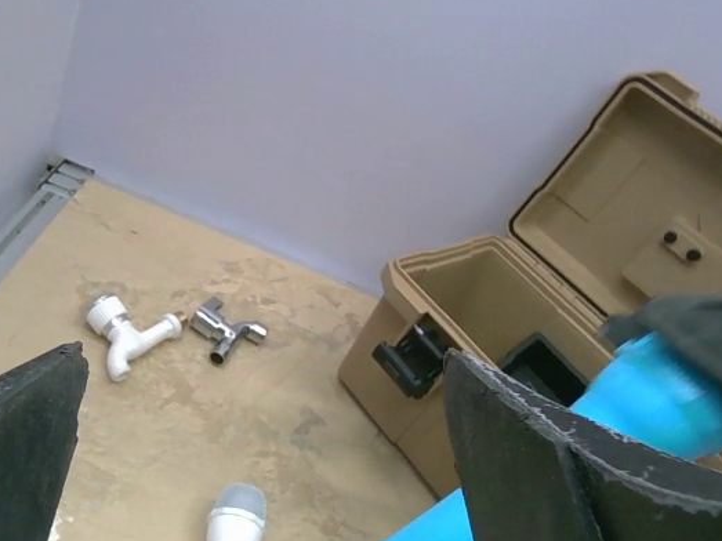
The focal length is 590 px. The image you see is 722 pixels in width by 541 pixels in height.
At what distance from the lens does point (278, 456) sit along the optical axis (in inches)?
22.74

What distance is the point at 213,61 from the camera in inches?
27.15

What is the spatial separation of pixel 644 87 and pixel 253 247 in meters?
0.499

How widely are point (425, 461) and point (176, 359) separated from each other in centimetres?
28.2

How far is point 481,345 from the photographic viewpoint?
78.8cm

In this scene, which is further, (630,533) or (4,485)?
(4,485)

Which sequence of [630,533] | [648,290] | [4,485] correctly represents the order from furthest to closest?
[648,290] > [4,485] > [630,533]

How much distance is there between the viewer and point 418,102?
0.712 metres

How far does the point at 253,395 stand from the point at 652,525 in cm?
58.0

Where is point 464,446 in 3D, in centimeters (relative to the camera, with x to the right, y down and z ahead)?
(2.2, 3.9, 13.3)

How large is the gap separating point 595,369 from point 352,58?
44.7 cm

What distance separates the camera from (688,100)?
25.50 inches

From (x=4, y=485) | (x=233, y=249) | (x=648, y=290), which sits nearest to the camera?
(x=4, y=485)

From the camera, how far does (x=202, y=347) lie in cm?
63.1

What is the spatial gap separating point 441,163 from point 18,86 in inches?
19.41

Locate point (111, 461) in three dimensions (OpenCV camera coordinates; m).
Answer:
(-0.215, 0.165, 0.491)

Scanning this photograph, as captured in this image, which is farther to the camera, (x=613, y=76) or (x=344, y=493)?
(x=613, y=76)

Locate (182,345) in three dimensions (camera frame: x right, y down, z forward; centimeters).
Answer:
(-19.2, 8.1, 62.0)

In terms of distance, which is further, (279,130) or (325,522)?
(279,130)

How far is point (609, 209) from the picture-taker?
2.371 feet

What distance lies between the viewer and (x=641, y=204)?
69.9 cm

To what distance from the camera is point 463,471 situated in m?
0.133

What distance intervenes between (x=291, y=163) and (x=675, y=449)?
611 mm
